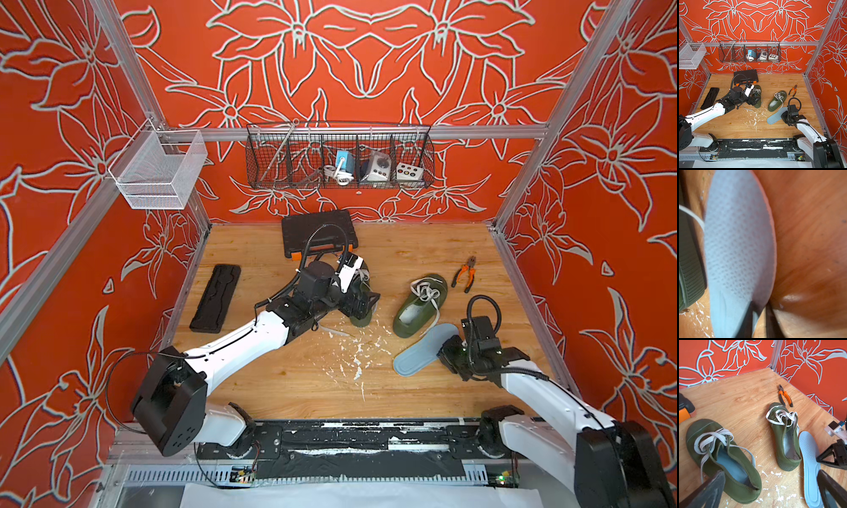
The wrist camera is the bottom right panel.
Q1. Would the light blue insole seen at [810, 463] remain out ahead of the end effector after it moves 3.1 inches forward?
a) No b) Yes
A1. b)

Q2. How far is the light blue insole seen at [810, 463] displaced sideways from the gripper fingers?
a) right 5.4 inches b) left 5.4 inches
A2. a)

